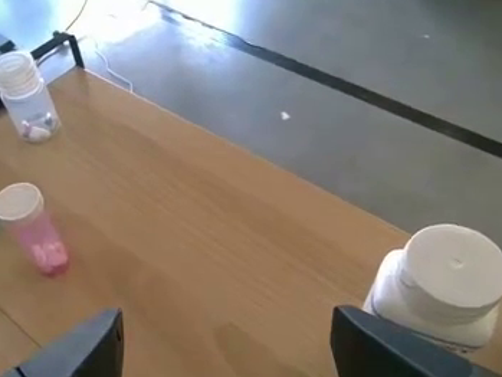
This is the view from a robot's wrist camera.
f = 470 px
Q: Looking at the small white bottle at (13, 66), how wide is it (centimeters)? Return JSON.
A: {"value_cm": 3.4}
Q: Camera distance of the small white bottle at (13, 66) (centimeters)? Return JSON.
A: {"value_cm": 32.4}
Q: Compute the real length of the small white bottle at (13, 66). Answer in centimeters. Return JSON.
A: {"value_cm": 6.5}
